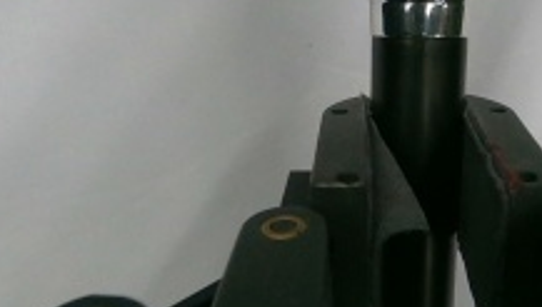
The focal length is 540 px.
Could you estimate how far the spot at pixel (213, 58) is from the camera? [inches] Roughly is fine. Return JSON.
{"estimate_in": 6}
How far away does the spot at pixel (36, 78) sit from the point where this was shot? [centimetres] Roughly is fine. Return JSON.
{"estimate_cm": 16}
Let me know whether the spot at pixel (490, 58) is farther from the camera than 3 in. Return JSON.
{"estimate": true}
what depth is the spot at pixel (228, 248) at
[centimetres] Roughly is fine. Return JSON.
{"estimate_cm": 15}
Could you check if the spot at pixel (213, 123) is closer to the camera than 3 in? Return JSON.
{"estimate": false}
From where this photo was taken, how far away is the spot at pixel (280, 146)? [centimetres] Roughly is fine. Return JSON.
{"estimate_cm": 15}
